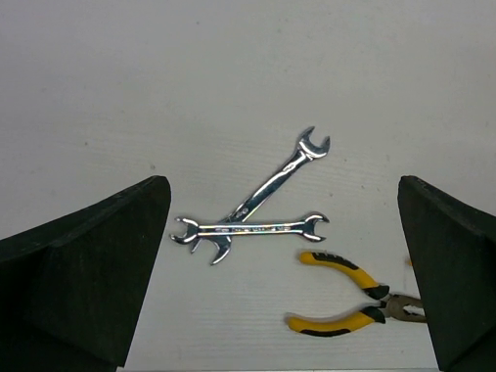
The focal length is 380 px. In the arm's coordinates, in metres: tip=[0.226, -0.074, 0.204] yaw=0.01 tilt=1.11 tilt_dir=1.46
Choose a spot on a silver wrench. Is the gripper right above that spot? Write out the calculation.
Silver wrench: at (220, 232)
Going straight down, the gripper lands at: (234, 207)
Error right in the picture ≈ -0.012 m
Error up in the picture ≈ -0.023 m
Picture right, in the arm's axes = (cos(yaw), sin(yaw)) = (cos(0.01), sin(0.01)) = (1.000, 0.010)
Picture up, in the arm's axes = (-sin(yaw), cos(yaw)) = (-0.010, 1.000)
Move = error right × picture right + error up × picture up = -0.012 × (1.000, 0.010) + (-0.023) × (-0.010, 1.000) = (-0.012, -0.023) m
Goal = tip + move = (0.226, -0.074) + (-0.012, -0.023) = (0.214, -0.097) m
Length of the move = √((-0.012)² + (-0.023)²) = 0.026 m
Lined up (within 0.02 m)? 0.026 ≥ 0.02, so no
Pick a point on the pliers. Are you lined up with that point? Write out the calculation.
Pliers: at (394, 303)
Going straight down, the gripper lands at: (234, 207)
Error right in the picture ≈ 0.157 m
Error up in the picture ≈ -0.092 m
Picture right, in the arm's axes = (cos(yaw), sin(yaw)) = (cos(0.01), sin(0.01)) = (1.000, 0.010)
Picture up, in the arm's axes = (-sin(yaw), cos(yaw)) = (-0.010, 1.000)
Move = error right × picture right + error up × picture up = 0.157 × (1.000, 0.010) + (-0.092) × (-0.010, 1.000) = (0.158, -0.090) m
Goal = tip + move = (0.226, -0.074) + (0.158, -0.090) = (0.384, -0.164) m
Length of the move = √(0.158² + (-0.090)²) = 0.182 m
Lined up (within 0.02 m)? 0.182 ≥ 0.02, so no
